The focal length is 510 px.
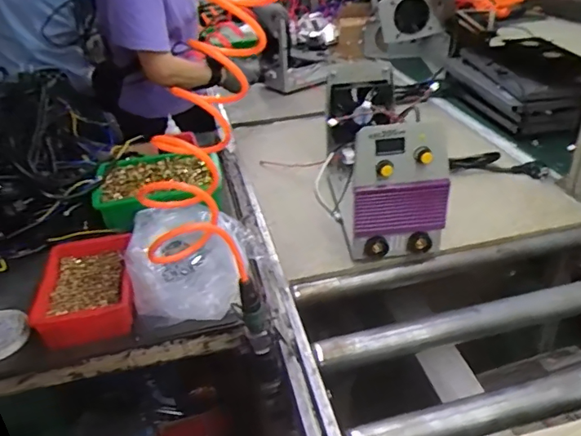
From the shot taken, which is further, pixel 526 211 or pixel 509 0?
pixel 509 0

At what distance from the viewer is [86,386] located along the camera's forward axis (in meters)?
0.996

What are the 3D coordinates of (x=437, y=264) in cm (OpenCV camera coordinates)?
(26.5, 8.3, 91.0)

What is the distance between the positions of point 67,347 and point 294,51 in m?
1.378

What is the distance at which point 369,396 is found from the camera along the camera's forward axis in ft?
3.331

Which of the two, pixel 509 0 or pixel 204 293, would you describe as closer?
pixel 204 293

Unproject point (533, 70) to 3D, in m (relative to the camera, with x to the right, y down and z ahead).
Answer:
(0.686, -0.416, 1.432)

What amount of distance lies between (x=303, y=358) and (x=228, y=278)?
180 mm

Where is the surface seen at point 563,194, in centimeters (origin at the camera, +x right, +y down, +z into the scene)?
(55.9, -4.8, 103.8)

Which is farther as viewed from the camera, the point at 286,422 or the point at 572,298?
the point at 286,422

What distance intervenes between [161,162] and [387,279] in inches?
20.10

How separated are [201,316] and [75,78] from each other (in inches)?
44.37

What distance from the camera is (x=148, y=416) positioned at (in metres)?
1.007

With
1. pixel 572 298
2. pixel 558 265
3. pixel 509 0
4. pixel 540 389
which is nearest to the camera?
pixel 540 389

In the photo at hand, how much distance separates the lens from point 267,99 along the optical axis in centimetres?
166.0

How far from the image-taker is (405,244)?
87.1 cm

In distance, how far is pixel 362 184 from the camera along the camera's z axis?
2.568ft

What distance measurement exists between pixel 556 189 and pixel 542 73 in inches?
21.23

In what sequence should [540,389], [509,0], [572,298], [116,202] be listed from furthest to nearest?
[509,0]
[116,202]
[572,298]
[540,389]

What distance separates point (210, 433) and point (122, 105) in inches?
35.13

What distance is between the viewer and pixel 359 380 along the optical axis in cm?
102.8

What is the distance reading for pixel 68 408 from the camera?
0.987m

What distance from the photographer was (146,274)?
73.0 cm
